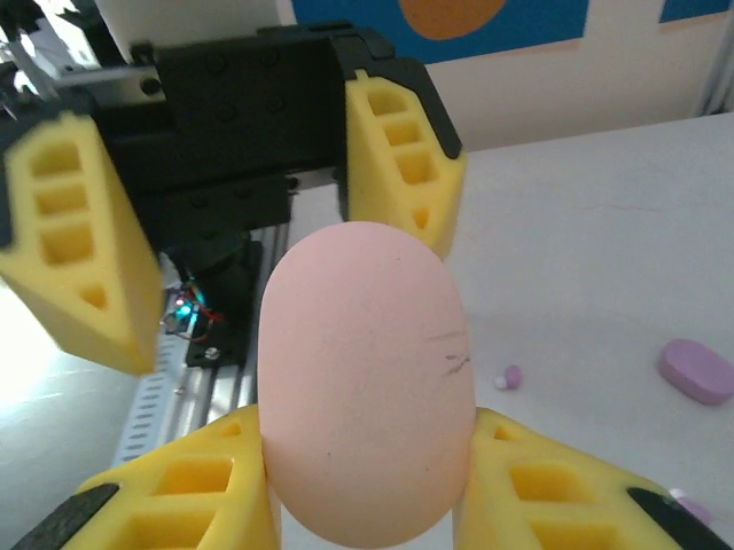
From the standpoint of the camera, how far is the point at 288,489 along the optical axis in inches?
2.44

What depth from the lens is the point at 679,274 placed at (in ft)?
1.595

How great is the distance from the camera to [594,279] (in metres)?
0.501

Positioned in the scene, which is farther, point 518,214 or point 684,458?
point 518,214

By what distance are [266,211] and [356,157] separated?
52 mm

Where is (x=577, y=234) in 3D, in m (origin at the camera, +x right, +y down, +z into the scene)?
(0.263, -0.050, 0.554)

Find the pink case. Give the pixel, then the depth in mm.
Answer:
(361, 391), 78 mm

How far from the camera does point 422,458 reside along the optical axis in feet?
0.252

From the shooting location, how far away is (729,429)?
0.366 m

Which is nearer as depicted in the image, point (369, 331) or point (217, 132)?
point (369, 331)

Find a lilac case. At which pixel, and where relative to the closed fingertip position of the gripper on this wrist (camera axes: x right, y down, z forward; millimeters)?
(696, 369), offset (283, 47, 288)

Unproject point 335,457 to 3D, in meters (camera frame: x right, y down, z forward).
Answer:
(-0.005, 0.031, 0.075)

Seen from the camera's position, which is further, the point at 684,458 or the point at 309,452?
the point at 684,458

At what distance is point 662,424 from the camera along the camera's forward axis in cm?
37.7

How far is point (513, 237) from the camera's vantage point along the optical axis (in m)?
0.568

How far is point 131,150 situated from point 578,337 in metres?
0.434

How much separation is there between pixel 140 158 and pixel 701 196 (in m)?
0.660

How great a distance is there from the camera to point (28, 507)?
41.7 cm

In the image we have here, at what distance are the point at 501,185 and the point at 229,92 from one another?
22.25 inches
